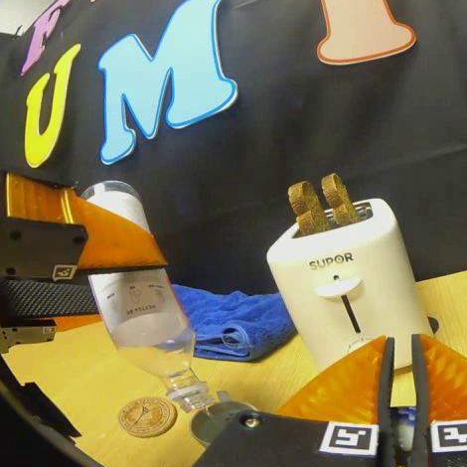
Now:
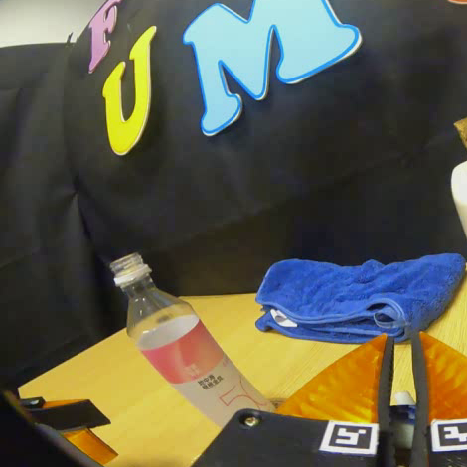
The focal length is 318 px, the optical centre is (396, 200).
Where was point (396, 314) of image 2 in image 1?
[241, 338]
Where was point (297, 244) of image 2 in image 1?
[175, 272]
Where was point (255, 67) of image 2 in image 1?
[150, 106]
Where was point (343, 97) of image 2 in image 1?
[217, 145]
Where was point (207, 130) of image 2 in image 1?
[105, 159]
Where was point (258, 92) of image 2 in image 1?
[149, 132]
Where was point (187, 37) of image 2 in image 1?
[102, 63]
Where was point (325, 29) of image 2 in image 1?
[210, 80]
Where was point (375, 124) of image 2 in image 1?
[240, 172]
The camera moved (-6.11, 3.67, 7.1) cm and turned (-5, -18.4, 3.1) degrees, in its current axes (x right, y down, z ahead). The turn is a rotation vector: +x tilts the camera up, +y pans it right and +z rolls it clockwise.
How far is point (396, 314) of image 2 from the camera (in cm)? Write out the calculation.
In image 1: (241, 338)
Lens distortion: too large to triangulate
Depth ≈ 28.7 cm
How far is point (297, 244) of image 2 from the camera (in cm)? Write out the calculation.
In image 1: (175, 272)
Lens distortion: too large to triangulate
Depth ≈ 51.4 cm
